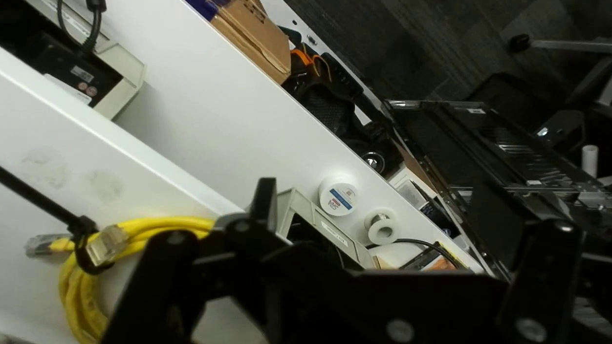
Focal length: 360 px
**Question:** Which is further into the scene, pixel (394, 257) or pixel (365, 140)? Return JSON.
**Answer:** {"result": "pixel (365, 140)"}

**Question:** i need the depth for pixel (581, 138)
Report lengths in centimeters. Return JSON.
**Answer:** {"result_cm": 121.6}

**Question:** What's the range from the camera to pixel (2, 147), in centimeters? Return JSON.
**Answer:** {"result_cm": 17.4}

